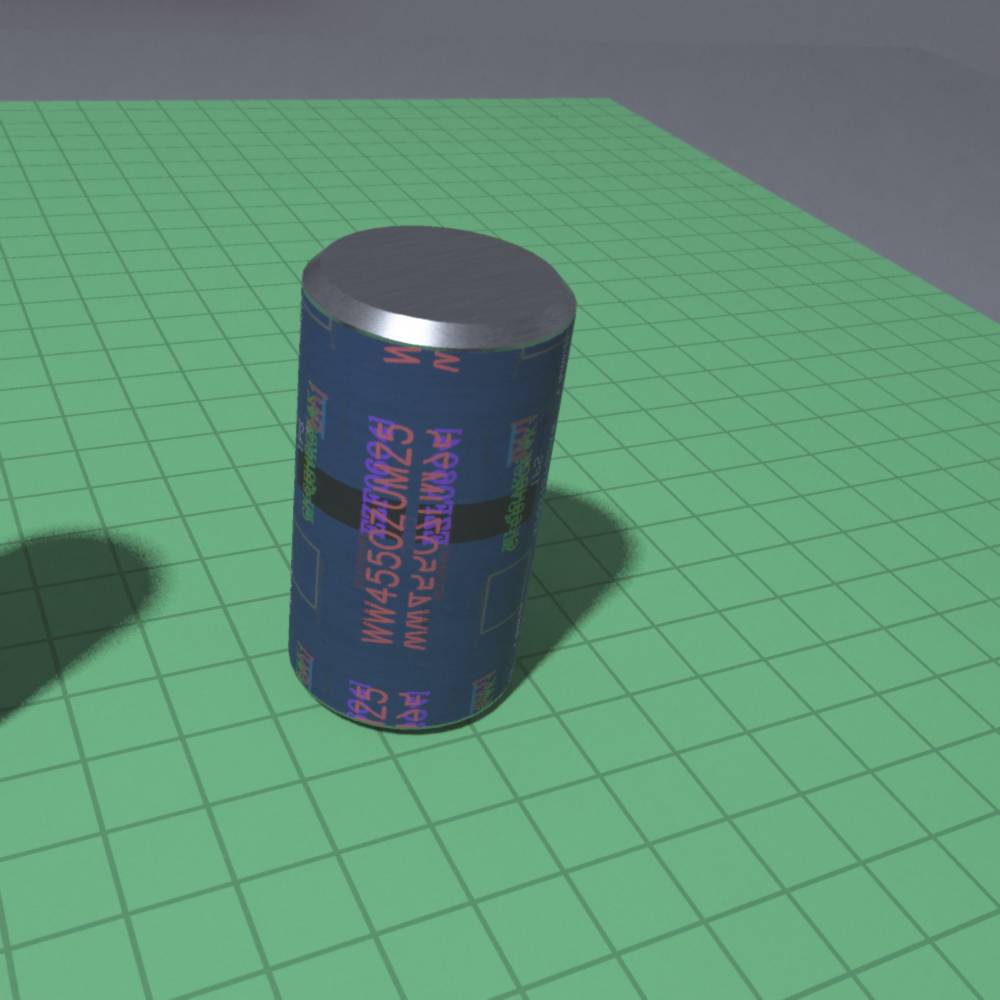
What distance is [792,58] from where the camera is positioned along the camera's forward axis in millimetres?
5037

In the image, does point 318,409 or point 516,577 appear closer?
point 318,409

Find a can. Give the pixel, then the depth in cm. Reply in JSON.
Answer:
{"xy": [420, 468], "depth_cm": 27.6}

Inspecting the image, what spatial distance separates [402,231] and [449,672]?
114 millimetres

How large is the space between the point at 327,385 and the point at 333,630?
6.9cm

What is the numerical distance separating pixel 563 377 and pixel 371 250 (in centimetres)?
5.6

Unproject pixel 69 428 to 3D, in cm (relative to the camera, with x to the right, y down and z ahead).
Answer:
(-15.6, -2.6, 43.3)

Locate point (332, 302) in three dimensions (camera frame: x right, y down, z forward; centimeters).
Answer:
(-3.7, -4.4, 26.7)

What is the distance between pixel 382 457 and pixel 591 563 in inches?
5.65

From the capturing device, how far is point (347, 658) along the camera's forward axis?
31.2 cm

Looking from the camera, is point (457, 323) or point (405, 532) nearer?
point (457, 323)

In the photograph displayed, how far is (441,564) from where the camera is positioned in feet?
0.958

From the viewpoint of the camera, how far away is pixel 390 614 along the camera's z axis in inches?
11.81

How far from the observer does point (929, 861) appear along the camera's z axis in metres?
0.311

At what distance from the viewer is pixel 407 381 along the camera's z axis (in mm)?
264

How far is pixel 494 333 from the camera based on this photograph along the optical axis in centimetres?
26.3

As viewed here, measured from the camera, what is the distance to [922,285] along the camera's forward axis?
0.667 metres
